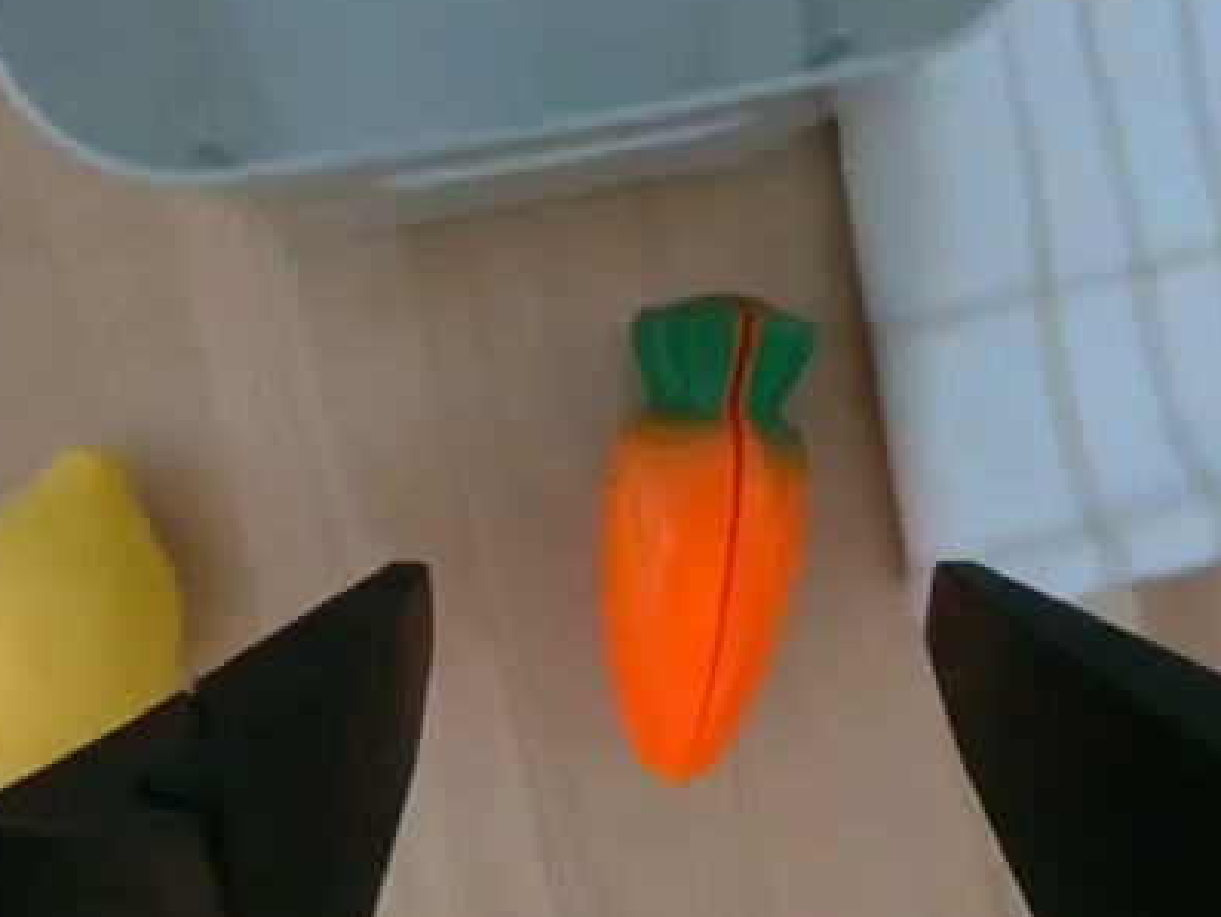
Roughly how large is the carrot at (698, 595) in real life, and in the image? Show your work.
True size ~ 8.9 cm
Edges: (683, 778), (723, 295)
Size in pixels = sqrt((723 - 683)**2 + (778 - 295)**2) = 485 px
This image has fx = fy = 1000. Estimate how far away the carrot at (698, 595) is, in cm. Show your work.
Distance = focal length * true size / size in pixels = 1000 * 8.9 / 485 = 18.4 cm
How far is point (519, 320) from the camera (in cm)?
20.5
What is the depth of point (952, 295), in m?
0.190
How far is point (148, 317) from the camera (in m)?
0.199
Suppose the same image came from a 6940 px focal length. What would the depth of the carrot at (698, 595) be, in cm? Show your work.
Distance = focal length * true size / size in pixels = 6940 * 8.9 / 485 = 127.4 cm
